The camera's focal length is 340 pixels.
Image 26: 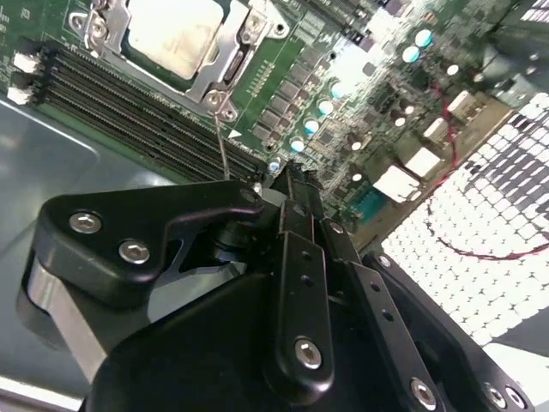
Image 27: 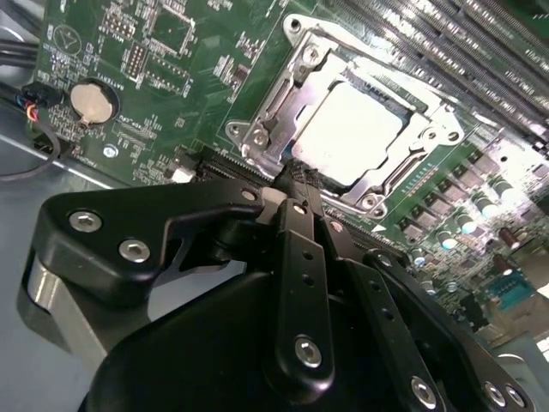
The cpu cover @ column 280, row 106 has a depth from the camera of 16 cm.
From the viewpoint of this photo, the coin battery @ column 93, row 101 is 16 cm away.
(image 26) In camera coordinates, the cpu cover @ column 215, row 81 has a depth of 19 cm.
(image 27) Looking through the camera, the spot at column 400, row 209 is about 19 cm away.
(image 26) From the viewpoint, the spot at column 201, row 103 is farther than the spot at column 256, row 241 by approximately 9 cm.
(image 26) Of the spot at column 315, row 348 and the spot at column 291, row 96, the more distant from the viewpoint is the spot at column 291, row 96.
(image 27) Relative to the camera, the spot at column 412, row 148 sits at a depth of 17 cm.
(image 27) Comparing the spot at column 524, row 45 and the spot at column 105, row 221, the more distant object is the spot at column 524, row 45.
